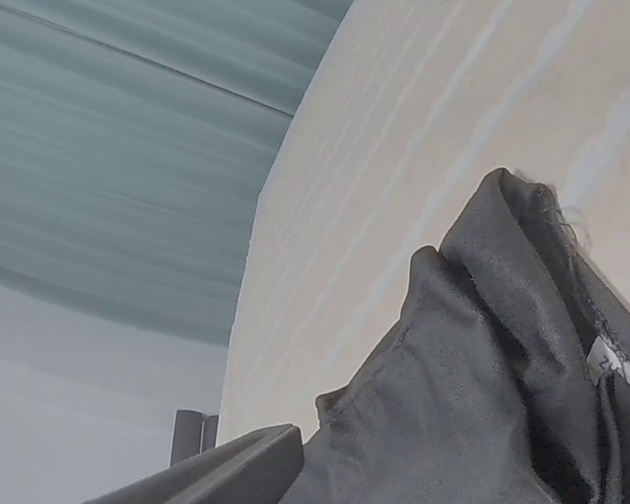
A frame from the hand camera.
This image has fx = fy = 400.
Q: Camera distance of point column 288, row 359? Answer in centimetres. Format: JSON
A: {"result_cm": 50.1}
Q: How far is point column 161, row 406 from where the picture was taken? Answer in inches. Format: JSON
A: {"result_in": 94.4}
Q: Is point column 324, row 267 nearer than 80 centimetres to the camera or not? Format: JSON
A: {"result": true}
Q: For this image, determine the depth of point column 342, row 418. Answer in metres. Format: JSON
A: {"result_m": 0.223}
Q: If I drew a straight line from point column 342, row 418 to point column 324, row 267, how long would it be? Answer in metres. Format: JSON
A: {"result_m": 0.229}
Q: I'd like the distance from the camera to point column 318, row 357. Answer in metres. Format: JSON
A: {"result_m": 0.383}
